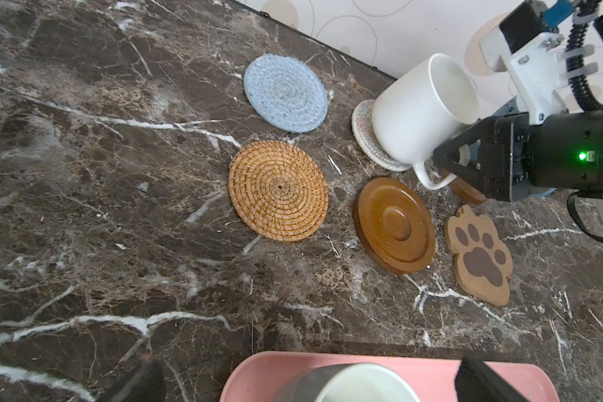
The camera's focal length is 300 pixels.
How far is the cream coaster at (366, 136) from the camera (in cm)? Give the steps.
Physical span: about 9.5 cm
Opposite edges: (357, 105), (392, 170)
Span in the image = sqrt((392 - 357)^2 + (170 - 105)^2) = 74 px
Depth = focal length * physical span / span in the image = 300 * 9.5 / 74 = 38.5 cm
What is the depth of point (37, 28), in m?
0.261
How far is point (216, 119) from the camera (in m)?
0.304
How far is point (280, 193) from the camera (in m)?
0.297
